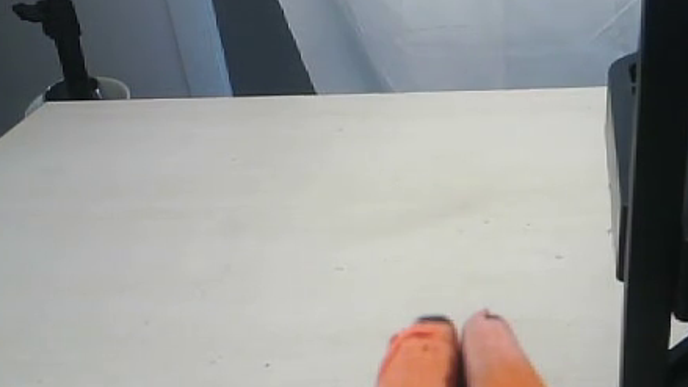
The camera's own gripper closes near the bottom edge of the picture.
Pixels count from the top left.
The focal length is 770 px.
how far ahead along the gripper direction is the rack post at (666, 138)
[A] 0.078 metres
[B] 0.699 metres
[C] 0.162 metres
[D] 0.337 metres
[A]
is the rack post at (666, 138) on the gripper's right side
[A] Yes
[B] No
[A]
